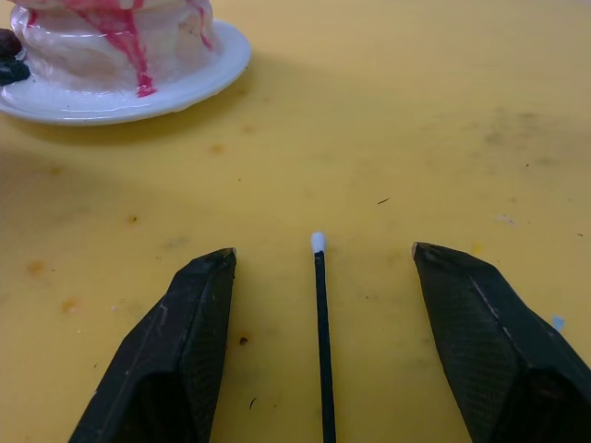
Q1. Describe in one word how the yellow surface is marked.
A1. Stained

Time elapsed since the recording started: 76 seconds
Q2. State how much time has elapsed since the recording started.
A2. 76 seconds have elapsed since the recording started.

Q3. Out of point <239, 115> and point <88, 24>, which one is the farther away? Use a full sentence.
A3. Between point <239, 115> and point <88, 24>, the more distant from the lens is point <239, 115>.

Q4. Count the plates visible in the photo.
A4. One plate

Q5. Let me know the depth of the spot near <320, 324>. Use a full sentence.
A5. The camera sees the spot near <320, 324> at a depth of 0.094 metres.

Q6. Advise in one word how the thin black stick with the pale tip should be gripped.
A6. Gently

